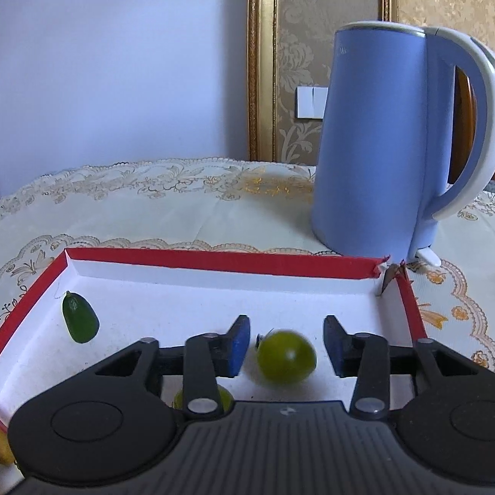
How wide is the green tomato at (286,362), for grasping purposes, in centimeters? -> Somewhere near 3.0 centimeters.
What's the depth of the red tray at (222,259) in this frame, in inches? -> Its depth is about 8.9 inches.
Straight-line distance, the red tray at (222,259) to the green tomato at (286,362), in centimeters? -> The distance is about 11.9 centimeters.
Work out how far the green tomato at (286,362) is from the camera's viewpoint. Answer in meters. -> Close to 0.129 meters.
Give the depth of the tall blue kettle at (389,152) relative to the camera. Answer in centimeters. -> Depth: 21.8 centimeters.
